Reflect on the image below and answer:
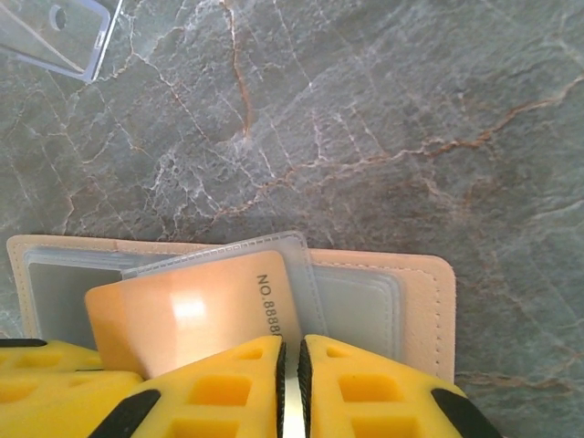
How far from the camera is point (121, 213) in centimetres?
11.7

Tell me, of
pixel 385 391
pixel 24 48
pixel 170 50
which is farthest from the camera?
pixel 24 48

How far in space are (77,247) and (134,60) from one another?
7.1cm

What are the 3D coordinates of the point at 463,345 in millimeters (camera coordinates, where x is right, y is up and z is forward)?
(38, -30, 81)

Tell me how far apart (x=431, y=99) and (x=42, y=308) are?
16.1cm

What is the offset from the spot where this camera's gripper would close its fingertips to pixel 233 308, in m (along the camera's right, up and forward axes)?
(-0.017, 0.011, 0.000)

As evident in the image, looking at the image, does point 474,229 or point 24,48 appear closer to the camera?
point 474,229

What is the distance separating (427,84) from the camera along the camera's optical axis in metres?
0.073

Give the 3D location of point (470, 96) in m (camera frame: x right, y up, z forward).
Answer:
(0.035, 0.024, 0.070)

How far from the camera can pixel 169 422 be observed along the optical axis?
0.182 feet

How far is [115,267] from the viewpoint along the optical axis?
11.9 cm

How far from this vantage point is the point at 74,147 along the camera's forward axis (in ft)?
0.391

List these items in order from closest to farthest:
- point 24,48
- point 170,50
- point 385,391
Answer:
point 385,391 → point 170,50 → point 24,48

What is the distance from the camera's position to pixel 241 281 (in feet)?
0.302

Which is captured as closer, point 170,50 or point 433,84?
point 433,84

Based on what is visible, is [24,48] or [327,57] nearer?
[327,57]

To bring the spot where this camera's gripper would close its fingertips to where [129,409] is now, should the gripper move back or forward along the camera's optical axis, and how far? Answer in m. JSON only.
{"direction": "back", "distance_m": 0.036}

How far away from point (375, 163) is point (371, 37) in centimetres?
2.7

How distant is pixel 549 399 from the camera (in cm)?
7.6

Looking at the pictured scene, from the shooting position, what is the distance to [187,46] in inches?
3.70

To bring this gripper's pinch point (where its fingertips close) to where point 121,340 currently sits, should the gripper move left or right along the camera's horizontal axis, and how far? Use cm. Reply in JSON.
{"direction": "left", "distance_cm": 4.8}

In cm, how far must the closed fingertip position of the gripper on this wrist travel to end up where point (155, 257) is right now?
5.2

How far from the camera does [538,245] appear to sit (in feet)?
0.233

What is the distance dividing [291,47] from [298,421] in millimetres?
95

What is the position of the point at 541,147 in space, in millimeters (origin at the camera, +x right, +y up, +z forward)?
(47, 13, 67)

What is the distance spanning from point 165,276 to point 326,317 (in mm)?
44

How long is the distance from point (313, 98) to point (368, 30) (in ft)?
0.060
